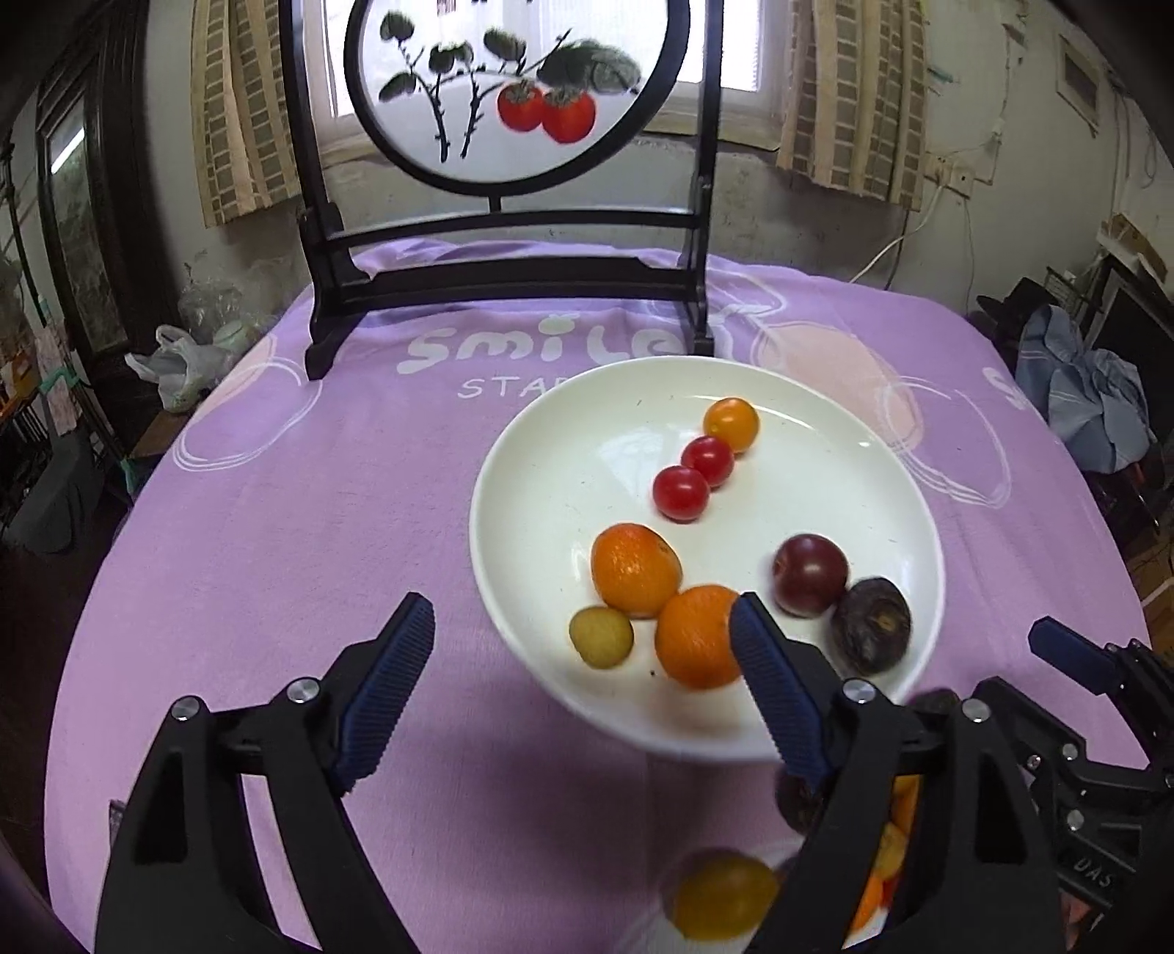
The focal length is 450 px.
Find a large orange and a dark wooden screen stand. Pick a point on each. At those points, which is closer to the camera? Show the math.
Large orange: at (633, 564), depth ≈ 18.3 cm
Dark wooden screen stand: at (348, 293), depth ≈ 37.4 cm
Comparison: 18.3 < 37.4
Answer: large orange
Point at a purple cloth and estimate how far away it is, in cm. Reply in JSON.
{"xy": [299, 505], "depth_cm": 25.1}
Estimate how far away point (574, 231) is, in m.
0.899
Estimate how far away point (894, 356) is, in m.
0.351
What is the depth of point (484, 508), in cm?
21.6
